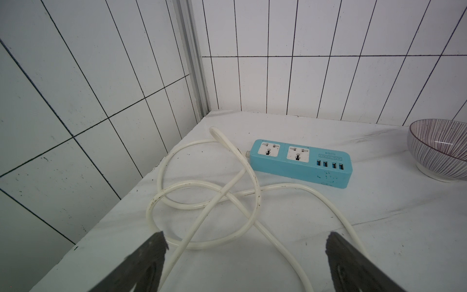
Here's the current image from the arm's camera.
- the power strip at pixel (318, 165) side-to-side offset from the gripper axis (cm; use signs: + is right): +11.4
- the power strip at pixel (318, 165) along-axis offset from fingertips (cm): 14.3
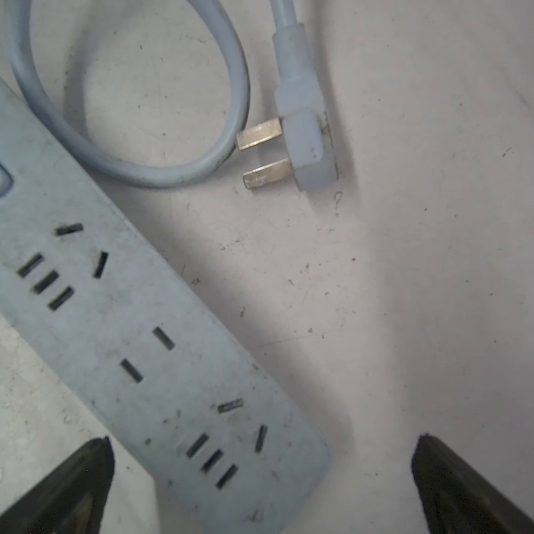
- the plug at pixel (301, 122) side-to-side offset from the gripper axis (cm; use signs: + is right): +1.3
- the plug at pixel (301, 122) along-axis offset from fingertips (cm): 5.2
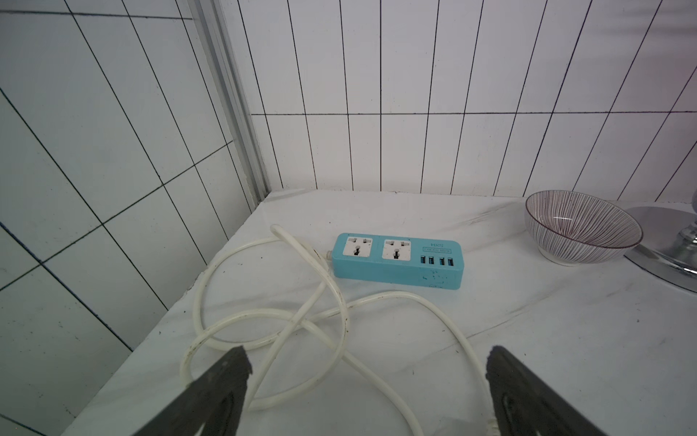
- the power strip at pixel (376, 258) side-to-side offset from the gripper axis (cm; count right as positive): +1.8
- the power strip at pixel (376, 258) along-axis offset from fingertips (cm): 17.2
